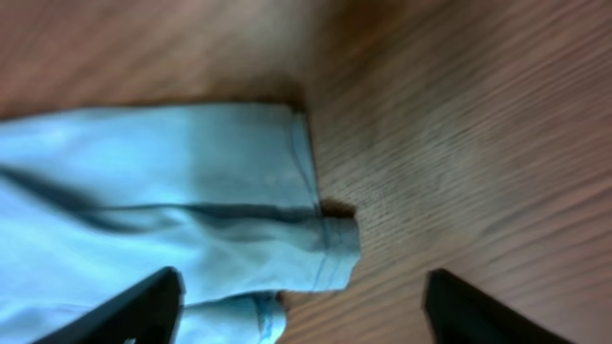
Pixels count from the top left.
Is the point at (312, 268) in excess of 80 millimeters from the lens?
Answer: yes
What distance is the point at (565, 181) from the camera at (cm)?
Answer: 12.1 centimeters
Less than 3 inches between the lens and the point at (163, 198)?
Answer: no
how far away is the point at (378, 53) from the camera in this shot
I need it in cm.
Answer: 10.3 centimeters
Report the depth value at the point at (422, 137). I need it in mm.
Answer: 117 millimeters
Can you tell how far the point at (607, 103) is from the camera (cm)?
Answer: 10.5 centimeters
